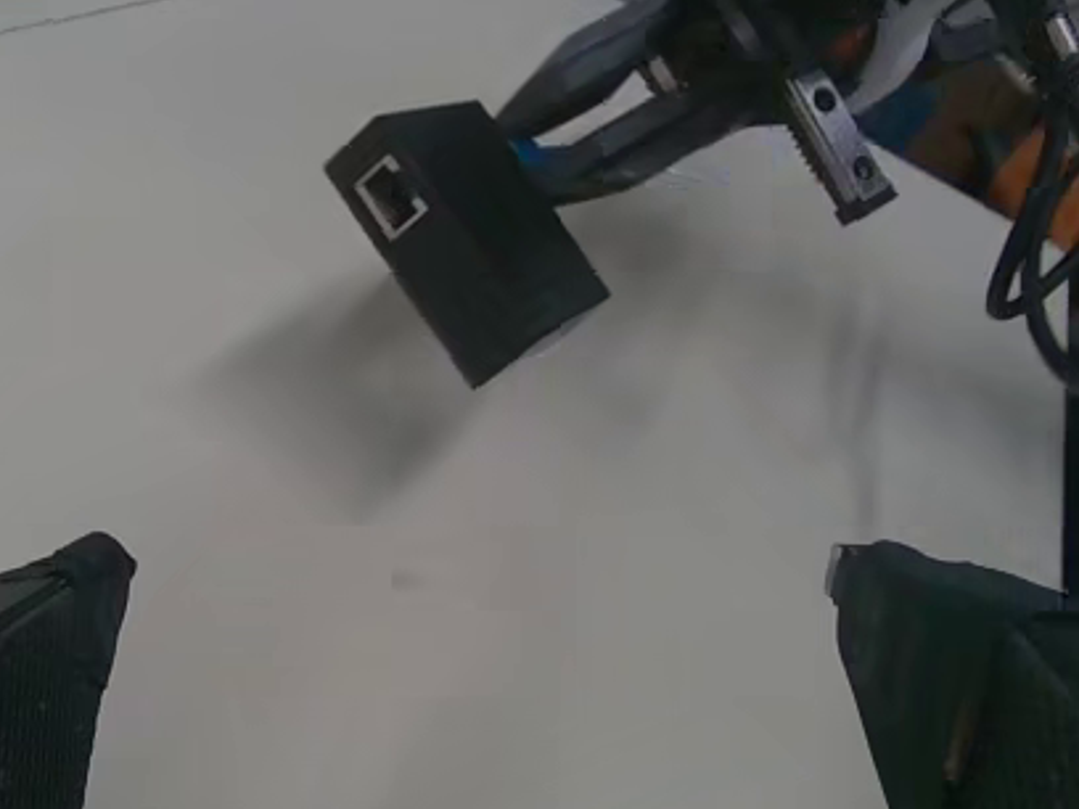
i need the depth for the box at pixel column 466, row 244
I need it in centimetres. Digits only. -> 21.9
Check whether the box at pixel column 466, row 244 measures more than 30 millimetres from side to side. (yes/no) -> yes
